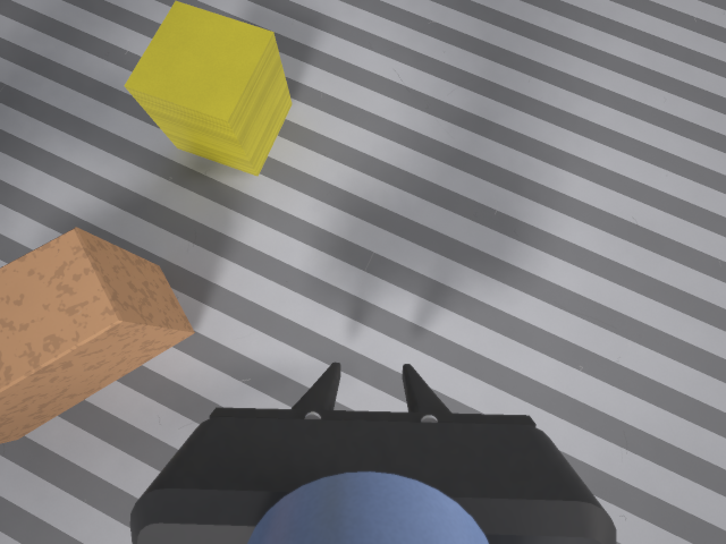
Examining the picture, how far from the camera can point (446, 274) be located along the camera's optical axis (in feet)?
0.65

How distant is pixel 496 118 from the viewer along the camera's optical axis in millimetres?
220

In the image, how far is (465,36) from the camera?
0.23 metres

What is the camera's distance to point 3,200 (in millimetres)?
204

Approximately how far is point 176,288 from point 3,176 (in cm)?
12.0

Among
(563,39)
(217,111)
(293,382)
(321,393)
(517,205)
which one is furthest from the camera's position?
(563,39)

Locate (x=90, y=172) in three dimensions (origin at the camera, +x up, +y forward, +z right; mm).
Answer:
(55, 208, -152)

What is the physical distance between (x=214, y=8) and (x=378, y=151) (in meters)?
0.14

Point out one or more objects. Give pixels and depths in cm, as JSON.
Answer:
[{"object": "box", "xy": [77, 325], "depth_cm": 12.9}, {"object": "block", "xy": [213, 86], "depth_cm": 16.4}]

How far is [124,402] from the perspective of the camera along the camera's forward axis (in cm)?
18.1

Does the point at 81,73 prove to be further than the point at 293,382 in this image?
Yes

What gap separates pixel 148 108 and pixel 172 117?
0.042 ft

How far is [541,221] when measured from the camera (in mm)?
205

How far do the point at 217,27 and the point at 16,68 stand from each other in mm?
150

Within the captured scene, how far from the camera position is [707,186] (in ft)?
0.69

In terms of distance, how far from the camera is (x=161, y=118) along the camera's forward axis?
0.596 ft

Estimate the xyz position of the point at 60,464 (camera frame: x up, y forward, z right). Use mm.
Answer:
(-90, 174, -141)

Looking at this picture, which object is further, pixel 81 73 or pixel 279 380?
pixel 81 73
